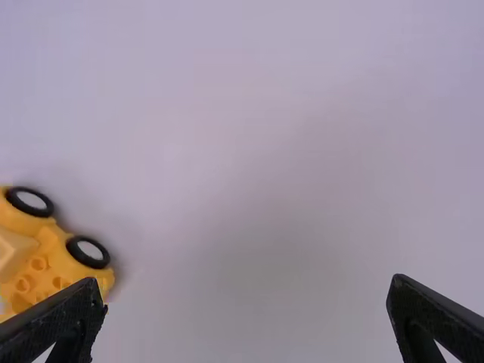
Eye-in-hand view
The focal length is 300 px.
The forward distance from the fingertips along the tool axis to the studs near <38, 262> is 6.5 centimetres.
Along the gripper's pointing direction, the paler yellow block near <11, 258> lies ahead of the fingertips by 5.4 centimetres.
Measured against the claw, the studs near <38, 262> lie left.
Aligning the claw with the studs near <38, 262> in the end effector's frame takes 12.1 centimetres left and 4.4 centimetres down.
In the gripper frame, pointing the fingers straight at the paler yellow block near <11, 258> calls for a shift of 12.5 centimetres left and 3.1 centimetres down.
